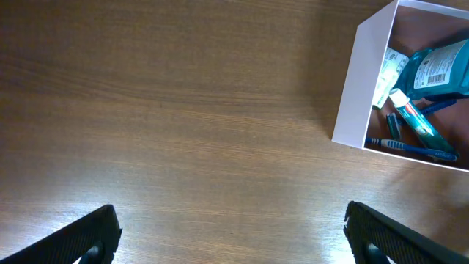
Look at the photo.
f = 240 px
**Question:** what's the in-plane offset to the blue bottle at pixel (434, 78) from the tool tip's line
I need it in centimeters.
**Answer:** 26.2 cm to the right and 0.0 cm up

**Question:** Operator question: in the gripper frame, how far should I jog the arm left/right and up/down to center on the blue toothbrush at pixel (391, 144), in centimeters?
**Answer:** 24.6 cm to the right and 10.8 cm down

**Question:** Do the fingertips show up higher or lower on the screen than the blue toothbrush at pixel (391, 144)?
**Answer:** Lower

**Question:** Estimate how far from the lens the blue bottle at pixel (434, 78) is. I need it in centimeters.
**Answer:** Roughly 31.0 cm

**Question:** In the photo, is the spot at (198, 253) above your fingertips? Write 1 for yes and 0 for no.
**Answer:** 0

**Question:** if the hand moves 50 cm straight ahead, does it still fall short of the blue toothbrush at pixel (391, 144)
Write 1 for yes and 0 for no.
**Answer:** 0

